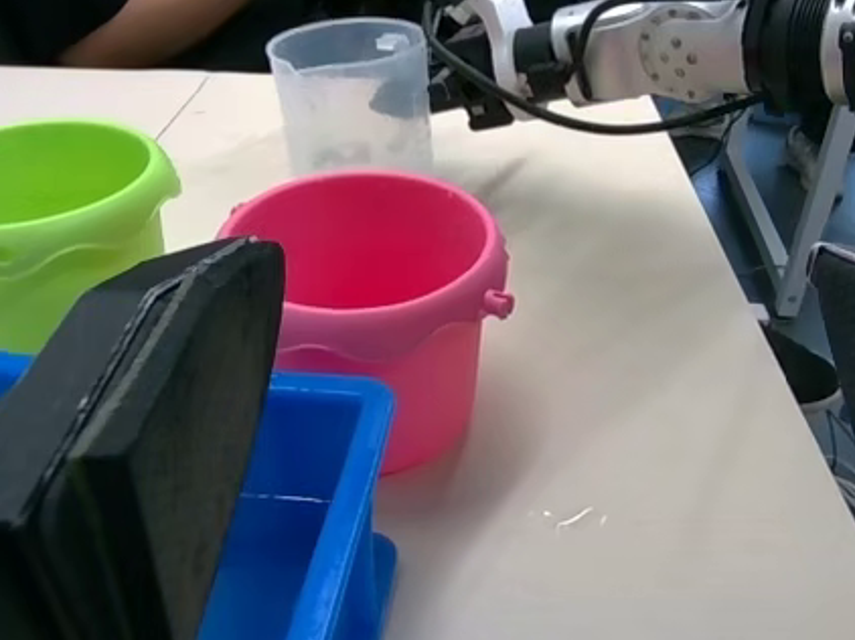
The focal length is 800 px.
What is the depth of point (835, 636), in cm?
27.9
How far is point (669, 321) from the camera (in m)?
0.435
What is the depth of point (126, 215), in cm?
34.6
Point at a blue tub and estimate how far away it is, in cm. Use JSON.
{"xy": [313, 592], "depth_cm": 19.7}
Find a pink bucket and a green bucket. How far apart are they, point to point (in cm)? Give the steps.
Pink bucket: at (390, 323), depth ≈ 28.0 cm
Green bucket: at (61, 227), depth ≈ 32.7 cm
Difference in the image plane ≈ 14.6 cm
Depth difference = 32.7 − 28.0 = 4.7 cm
Total distance = √(difference in the image plane² + depth difference²) = √(14.6² + 4.7²) = 15.3 cm
